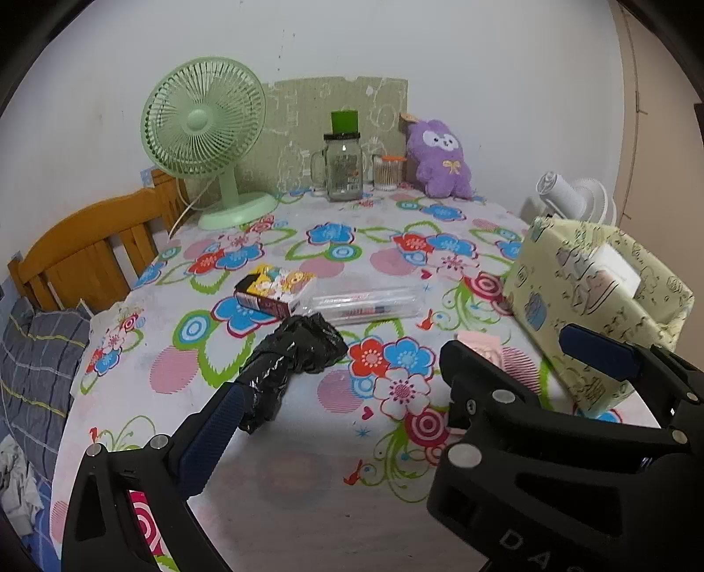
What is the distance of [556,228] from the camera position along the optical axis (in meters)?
0.190

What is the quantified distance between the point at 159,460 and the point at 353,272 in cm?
27.0

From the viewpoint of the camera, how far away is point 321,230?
0.402 meters

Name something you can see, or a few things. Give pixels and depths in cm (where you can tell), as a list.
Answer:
- wall (484, 49)
- glass jar (344, 170)
- tablecloth (282, 480): 13.6 cm
- clear plastic case (368, 304)
- crumpled black plastic bag (291, 357): 17.4 cm

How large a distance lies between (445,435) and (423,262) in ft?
0.698

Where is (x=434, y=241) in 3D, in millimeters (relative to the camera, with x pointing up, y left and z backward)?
(92, -111, -361)

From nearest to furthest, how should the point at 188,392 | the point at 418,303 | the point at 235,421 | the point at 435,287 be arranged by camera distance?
the point at 235,421 → the point at 188,392 → the point at 418,303 → the point at 435,287

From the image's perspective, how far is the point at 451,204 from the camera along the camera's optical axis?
0.498 meters

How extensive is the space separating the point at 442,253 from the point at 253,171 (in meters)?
0.484

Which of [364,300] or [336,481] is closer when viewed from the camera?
[336,481]

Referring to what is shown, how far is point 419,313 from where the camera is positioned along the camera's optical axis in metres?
0.247

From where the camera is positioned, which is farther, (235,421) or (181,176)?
(181,176)

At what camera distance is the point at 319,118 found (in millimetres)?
506

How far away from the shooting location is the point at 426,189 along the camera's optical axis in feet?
1.746

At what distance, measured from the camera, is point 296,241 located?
1.224 ft

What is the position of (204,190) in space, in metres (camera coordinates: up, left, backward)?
(0.281, 0.362, -0.536)

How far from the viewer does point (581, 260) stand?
0.464ft

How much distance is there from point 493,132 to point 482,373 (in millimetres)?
799
